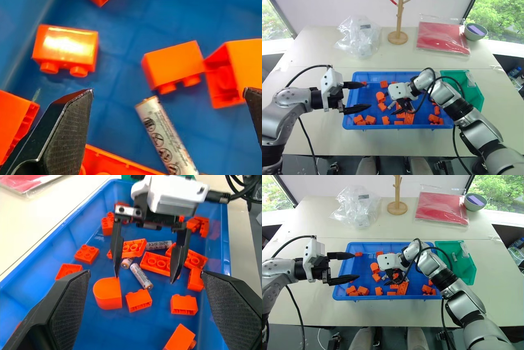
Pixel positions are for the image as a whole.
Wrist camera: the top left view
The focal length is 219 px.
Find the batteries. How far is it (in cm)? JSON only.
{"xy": [167, 140], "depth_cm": 12.0}
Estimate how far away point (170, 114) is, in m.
0.135
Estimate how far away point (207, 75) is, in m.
0.139
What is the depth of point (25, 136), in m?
0.064
